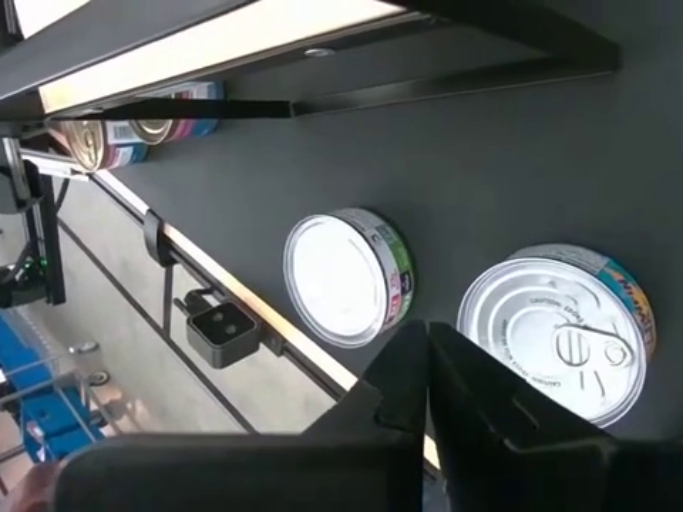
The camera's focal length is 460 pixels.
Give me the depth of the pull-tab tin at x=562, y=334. Approximately 0.196 m
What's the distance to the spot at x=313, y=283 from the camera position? Approximately 0.299 m
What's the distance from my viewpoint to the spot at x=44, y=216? Approximately 0.696 m
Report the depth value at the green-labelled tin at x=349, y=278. Approximately 0.276 m
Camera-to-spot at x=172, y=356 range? Approximately 2.642 m
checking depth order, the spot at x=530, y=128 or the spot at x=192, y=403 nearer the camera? The spot at x=530, y=128
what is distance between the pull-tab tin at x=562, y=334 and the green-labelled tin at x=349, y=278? Approximately 0.125 m
